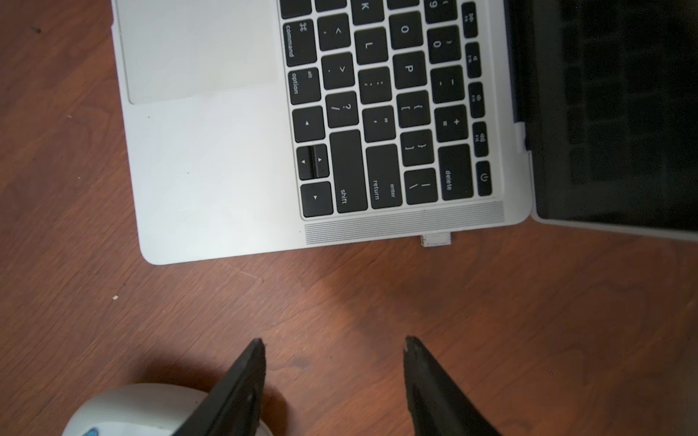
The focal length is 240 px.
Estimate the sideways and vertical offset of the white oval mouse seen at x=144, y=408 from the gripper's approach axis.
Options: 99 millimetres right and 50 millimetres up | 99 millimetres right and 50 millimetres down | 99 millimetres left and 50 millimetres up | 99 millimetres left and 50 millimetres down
99 millimetres left and 50 millimetres down
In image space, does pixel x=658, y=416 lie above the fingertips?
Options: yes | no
no
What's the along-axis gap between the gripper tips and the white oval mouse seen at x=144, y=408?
7 millimetres
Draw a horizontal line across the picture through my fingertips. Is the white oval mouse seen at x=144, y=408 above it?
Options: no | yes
no
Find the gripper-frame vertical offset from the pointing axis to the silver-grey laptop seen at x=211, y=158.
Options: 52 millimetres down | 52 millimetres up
52 millimetres up
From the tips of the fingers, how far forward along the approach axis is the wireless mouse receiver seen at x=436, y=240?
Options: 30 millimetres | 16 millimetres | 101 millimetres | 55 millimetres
55 millimetres
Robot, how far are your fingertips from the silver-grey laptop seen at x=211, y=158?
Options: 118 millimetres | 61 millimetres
118 millimetres
